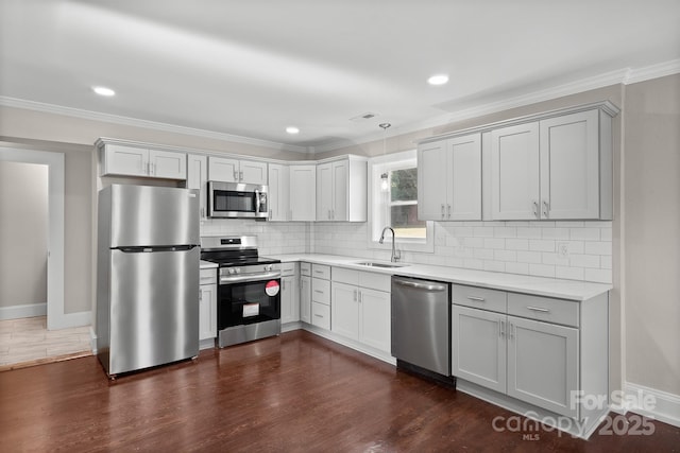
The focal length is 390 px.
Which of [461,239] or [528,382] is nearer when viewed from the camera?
[528,382]

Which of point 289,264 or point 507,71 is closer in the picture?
point 507,71

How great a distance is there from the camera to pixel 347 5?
2.06 metres

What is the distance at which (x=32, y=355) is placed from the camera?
3.94 meters

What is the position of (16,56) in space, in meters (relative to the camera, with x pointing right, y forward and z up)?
(-2.24, 2.67, 1.18)

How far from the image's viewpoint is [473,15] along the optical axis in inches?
84.6

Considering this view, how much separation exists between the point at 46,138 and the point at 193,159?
1.37 meters

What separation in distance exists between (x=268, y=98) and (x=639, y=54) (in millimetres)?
2841

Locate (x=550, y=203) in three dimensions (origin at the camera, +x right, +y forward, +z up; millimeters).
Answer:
(1611, 2947, 179)

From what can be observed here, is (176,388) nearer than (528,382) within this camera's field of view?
No

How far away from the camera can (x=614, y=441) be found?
2.48m

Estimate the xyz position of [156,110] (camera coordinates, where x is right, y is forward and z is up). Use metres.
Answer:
(-1.87, 3.93, 1.18)

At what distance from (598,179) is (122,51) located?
339cm

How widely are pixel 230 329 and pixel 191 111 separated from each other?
235 centimetres

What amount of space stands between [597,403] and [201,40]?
3603mm

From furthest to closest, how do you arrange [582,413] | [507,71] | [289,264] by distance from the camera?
[289,264]
[507,71]
[582,413]

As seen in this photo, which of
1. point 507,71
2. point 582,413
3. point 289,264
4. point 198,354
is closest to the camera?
point 582,413

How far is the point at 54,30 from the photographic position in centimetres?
231

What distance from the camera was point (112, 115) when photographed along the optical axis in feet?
13.4

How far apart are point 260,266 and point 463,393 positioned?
8.20 ft

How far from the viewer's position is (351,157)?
15.9ft

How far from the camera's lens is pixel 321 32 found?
234cm

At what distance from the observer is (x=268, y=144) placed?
5.41 m
